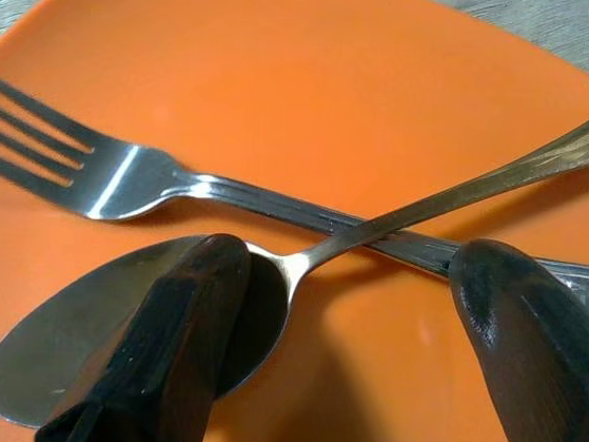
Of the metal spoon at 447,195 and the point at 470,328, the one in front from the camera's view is the point at 470,328.
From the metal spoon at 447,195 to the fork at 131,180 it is 8.6 cm.
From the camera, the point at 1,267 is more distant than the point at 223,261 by 2.5 cm.
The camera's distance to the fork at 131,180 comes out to 11.9 cm.
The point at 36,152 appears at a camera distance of 12.4 cm.
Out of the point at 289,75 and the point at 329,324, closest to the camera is the point at 329,324.
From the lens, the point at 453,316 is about 10.6 cm away.
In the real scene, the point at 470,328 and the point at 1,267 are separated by 11.6 cm, point to point.
